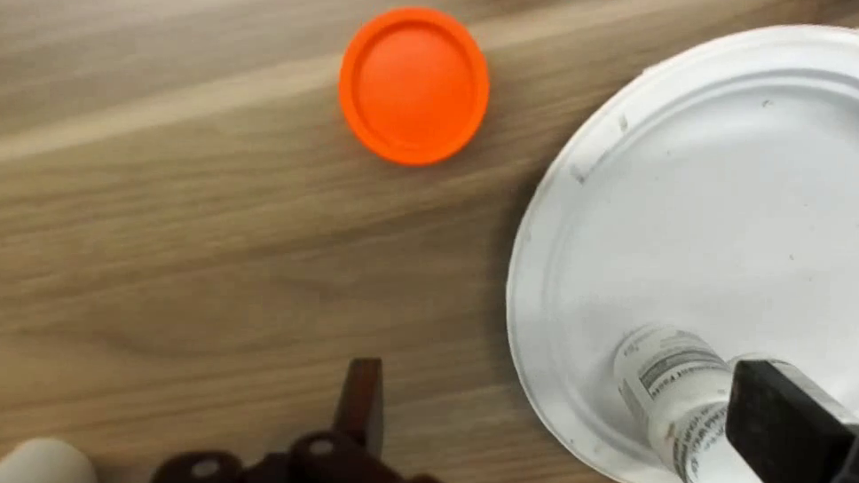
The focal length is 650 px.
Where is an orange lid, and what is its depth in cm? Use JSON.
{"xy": [415, 72], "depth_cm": 21.9}
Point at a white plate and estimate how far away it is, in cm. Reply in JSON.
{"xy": [766, 207], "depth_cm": 29.1}
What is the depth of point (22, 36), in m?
0.26
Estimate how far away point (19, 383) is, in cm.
31.5
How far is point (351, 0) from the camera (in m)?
0.26
